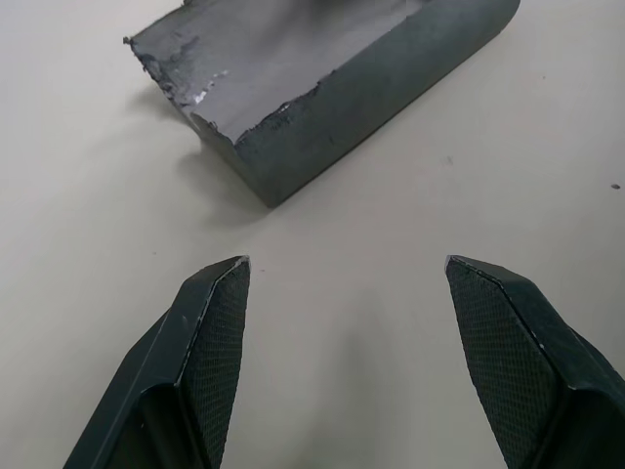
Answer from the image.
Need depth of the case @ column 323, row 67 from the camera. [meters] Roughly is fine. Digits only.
0.15
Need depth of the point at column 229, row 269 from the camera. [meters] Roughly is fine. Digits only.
0.09
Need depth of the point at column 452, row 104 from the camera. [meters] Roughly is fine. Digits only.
0.18
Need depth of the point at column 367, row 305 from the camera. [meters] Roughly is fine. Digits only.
0.14
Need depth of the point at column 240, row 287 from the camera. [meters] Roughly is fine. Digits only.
0.10
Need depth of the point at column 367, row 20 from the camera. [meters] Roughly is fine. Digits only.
0.17
